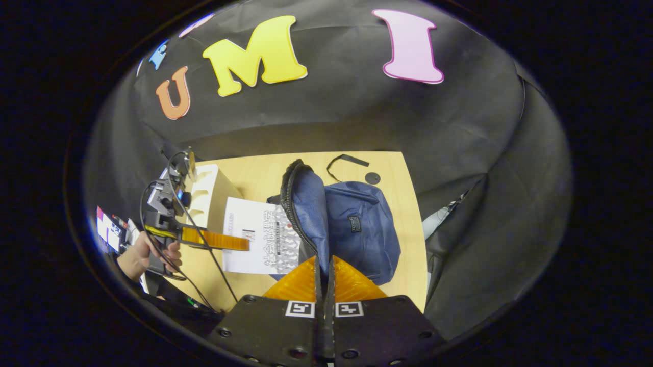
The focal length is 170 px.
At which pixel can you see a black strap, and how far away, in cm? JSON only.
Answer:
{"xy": [347, 158], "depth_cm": 64.2}

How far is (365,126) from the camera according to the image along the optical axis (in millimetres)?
514

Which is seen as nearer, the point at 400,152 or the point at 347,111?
the point at 347,111

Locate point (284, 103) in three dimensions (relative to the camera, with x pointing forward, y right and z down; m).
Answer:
(0.461, -0.140, -0.313)

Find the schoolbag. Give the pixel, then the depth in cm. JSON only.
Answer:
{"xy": [365, 229], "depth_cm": 42.0}

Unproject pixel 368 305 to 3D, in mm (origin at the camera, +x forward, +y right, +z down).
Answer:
(61, 21, 68)

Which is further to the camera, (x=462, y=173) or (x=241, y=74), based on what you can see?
(x=462, y=173)

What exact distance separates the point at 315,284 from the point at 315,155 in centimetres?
61.9

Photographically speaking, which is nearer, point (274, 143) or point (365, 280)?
point (365, 280)

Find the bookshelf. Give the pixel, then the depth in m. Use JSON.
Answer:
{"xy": [208, 186], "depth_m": 0.396}

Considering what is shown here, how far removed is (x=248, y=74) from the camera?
363mm

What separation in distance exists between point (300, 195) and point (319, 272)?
86 millimetres

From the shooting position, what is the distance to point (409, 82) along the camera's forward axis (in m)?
0.312

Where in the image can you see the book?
[260,240]

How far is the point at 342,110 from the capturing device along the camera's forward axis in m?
0.459

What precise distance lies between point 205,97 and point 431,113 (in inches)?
32.55

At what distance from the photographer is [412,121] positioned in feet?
1.472

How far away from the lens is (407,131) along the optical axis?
1.649ft

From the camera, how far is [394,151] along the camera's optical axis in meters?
0.633

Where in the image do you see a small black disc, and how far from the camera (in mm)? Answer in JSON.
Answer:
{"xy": [373, 178], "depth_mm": 571}

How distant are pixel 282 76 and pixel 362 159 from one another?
454 mm

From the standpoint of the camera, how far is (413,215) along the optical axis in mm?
470
